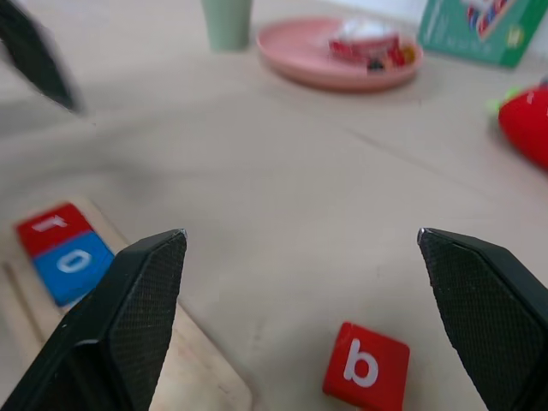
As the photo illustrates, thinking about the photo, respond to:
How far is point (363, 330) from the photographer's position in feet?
0.494

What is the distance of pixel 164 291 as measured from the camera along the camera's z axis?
82 mm

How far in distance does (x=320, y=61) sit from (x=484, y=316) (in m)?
0.389

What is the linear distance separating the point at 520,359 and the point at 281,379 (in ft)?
0.324

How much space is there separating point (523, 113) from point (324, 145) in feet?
0.492

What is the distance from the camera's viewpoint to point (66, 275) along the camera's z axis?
0.168 m

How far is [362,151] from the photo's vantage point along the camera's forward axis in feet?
0.872

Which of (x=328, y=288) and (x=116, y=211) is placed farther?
(x=116, y=211)

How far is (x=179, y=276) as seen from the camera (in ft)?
0.314

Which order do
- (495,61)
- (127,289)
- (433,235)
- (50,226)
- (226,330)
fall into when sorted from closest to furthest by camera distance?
(127,289) < (433,235) < (226,330) < (50,226) < (495,61)

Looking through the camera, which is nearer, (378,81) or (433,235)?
(433,235)

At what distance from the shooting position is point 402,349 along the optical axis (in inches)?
5.63

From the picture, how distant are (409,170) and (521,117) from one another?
0.095m

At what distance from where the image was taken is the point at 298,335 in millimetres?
154

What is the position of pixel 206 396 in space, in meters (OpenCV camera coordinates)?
(-0.025, 0.075, 0.132)

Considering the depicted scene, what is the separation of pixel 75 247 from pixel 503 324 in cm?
18.9

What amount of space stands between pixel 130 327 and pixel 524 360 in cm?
7.3

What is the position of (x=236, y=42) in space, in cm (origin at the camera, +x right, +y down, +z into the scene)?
(-4.3, -21.1, 43.3)

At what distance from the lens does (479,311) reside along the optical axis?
0.073 metres

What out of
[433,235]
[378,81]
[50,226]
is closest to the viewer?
[433,235]

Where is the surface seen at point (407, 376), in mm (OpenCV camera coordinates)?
(57, 71, 139)

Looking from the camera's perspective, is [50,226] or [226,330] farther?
[50,226]

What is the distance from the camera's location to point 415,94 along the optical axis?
34.7 centimetres
